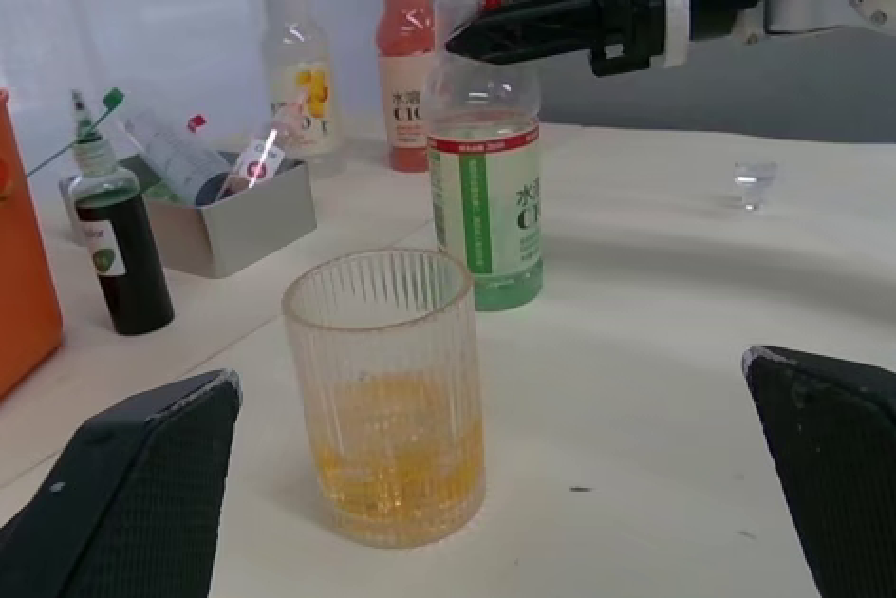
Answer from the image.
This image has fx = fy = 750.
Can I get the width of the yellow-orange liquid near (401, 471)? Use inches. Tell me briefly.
Maybe 2.4 inches.
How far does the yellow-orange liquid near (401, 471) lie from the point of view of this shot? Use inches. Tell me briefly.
Approximately 10.4 inches.
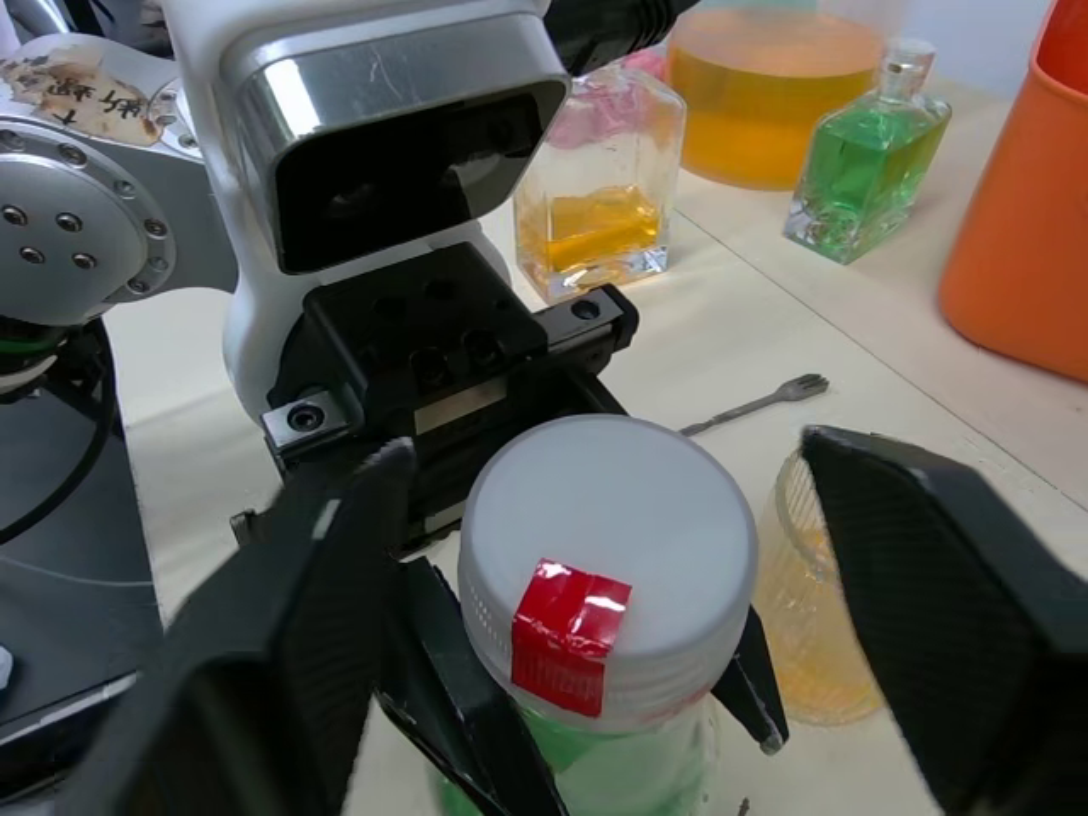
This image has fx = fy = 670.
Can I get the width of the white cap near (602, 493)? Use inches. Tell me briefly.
Maybe 1.5 inches.
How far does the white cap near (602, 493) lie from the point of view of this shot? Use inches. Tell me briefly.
Approximately 3.8 inches.
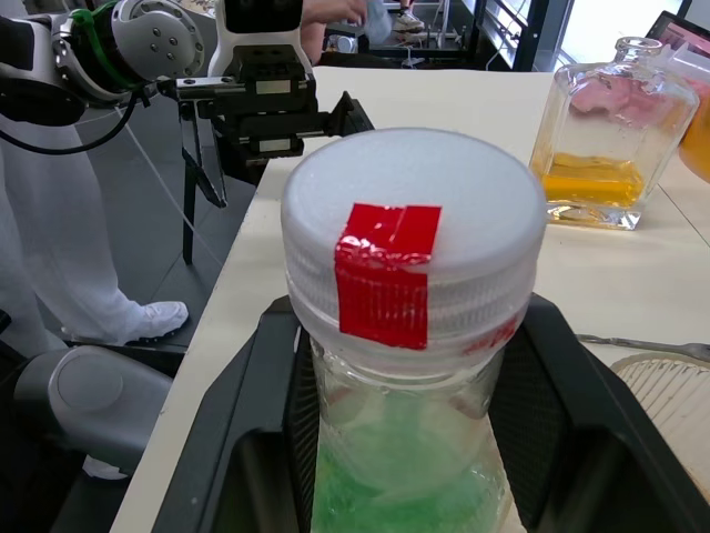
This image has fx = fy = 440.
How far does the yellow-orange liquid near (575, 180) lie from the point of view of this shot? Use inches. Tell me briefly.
Approximately 13.9 inches.
